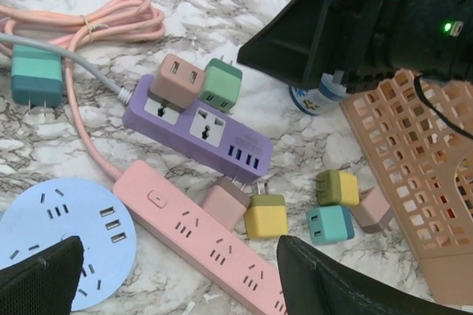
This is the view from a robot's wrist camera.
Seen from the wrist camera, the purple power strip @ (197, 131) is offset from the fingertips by 0.009 m right.
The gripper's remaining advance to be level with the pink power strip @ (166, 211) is 0.118 m.
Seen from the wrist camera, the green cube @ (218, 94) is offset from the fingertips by 0.033 m right.
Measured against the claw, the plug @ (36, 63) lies left.
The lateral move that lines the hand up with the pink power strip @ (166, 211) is 0.020 m left.
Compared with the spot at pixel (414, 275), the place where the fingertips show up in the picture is higher.
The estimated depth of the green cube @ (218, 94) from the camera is 0.386 m.
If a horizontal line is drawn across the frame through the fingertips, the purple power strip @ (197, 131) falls above it.
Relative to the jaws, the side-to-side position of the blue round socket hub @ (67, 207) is 0.098 m left.
